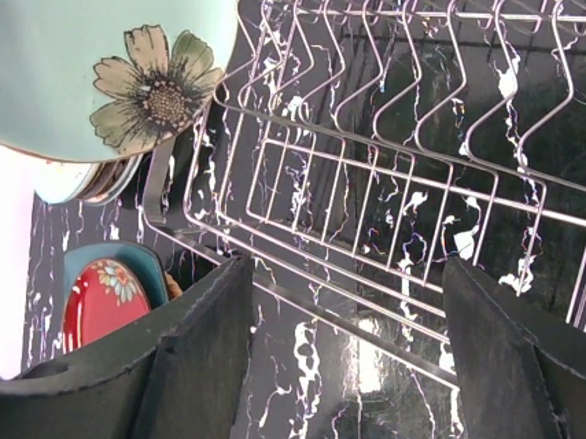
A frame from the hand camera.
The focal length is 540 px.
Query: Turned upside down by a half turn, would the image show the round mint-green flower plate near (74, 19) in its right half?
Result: yes
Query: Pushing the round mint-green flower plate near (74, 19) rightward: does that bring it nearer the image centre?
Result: yes
